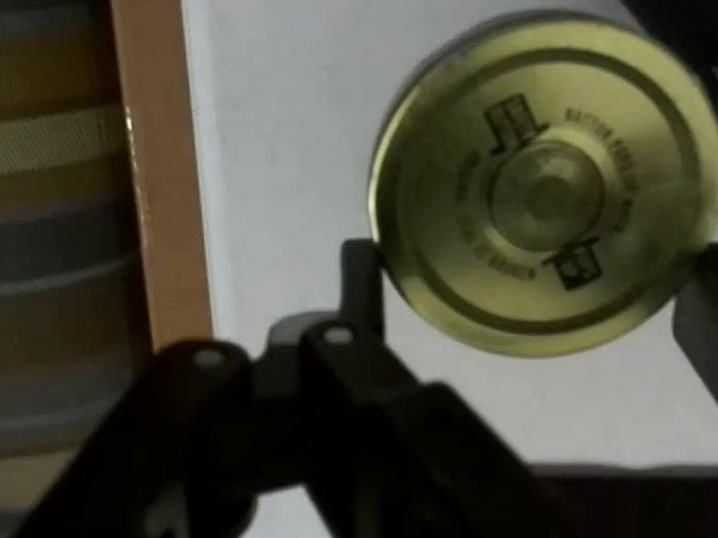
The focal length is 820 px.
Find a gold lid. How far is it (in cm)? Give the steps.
Pixel: (549, 172)
Edges: (466, 343), (624, 29)
Span in pixels = sqrt((624 - 466)^2 + (343 - 29)^2) = 352 px
Real span ≈ 6.7 cm
Distance = focal length * real span / span in pixels = 820 * 6.7 / 352 = 15.6 cm
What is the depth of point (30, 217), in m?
0.272
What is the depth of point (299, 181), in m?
0.223
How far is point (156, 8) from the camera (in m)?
0.233
